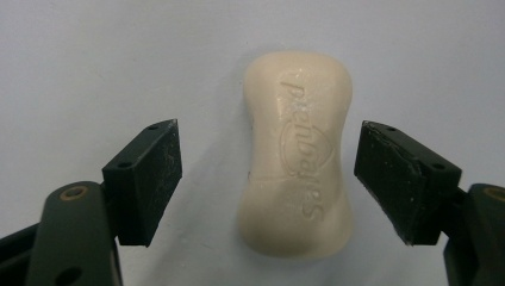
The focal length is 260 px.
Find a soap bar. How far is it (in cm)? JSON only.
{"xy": [295, 217], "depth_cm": 10.5}
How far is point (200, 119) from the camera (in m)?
0.14
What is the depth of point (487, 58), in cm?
15.1
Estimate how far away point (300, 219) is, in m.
0.10
